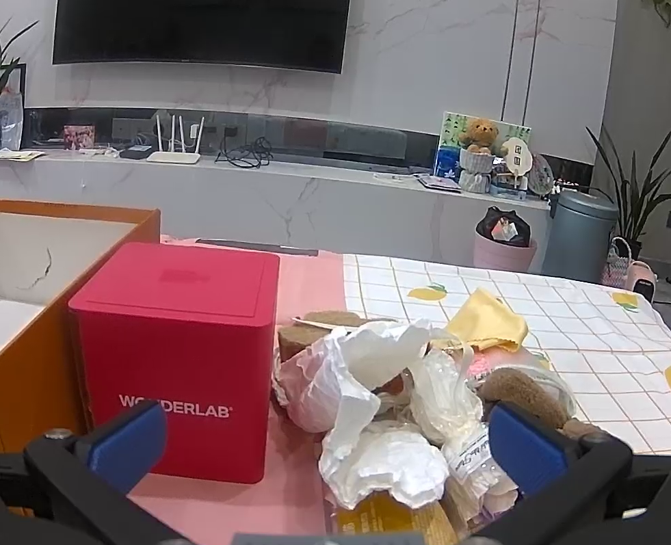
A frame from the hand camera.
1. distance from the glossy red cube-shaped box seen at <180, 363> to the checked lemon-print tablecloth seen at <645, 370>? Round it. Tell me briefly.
My estimate is 20in.
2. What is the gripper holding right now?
Nothing; its jaws are open
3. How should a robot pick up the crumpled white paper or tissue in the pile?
Pinch a loose fold gently and lift slowly so it doesn't tear or drag other items along.
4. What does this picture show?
A gripper faces a table with a red box, part of an orange box and a pile of crumpled items, with a TV and a long ledge in the background.
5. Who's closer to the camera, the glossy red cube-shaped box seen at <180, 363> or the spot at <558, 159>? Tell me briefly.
Should be the glossy red cube-shaped box seen at <180, 363>.
